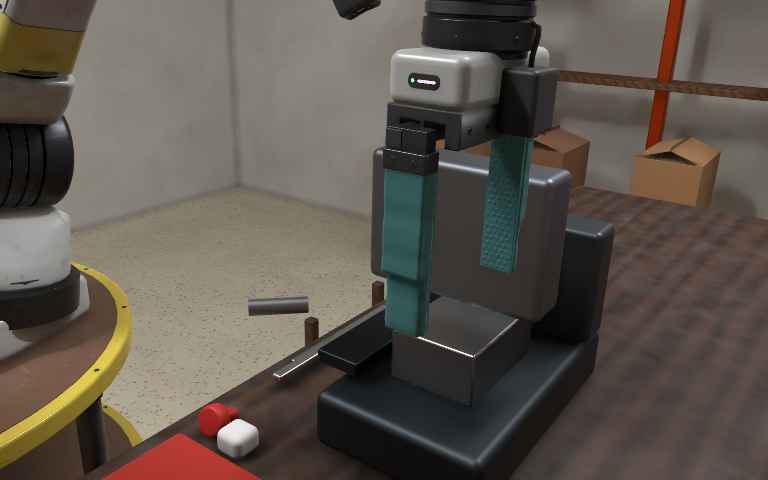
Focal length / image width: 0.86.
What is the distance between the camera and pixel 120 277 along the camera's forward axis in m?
3.077

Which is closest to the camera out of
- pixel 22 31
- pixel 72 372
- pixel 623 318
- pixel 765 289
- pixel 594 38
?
pixel 22 31

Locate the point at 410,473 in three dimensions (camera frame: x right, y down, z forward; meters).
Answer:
(0.023, 0.205, 0.583)

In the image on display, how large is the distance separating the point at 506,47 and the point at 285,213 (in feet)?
12.247

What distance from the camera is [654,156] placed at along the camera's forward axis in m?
2.268

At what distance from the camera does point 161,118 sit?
3.917 meters

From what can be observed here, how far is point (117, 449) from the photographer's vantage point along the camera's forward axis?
0.906m

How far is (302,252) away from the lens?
343.1 cm

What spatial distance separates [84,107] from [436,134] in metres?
3.613

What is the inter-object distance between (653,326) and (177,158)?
362.0 centimetres

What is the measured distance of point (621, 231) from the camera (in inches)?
50.03

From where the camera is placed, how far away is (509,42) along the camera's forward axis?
0.351 m

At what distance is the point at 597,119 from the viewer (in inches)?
118.60

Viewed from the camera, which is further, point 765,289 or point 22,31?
point 765,289

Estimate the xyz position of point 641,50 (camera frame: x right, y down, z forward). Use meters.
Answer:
(1.095, -0.806, 2.826)

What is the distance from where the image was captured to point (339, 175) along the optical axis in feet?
13.103

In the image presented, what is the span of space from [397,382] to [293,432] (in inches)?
4.67

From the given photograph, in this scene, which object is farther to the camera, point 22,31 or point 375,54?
point 375,54

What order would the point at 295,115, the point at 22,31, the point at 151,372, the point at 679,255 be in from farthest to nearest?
1. the point at 295,115
2. the point at 151,372
3. the point at 679,255
4. the point at 22,31

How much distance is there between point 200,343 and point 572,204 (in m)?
1.624

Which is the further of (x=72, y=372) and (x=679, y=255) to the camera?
(x=679, y=255)

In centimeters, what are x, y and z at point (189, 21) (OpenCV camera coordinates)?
(-114.9, -129.1, 392.7)

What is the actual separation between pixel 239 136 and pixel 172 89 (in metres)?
0.593
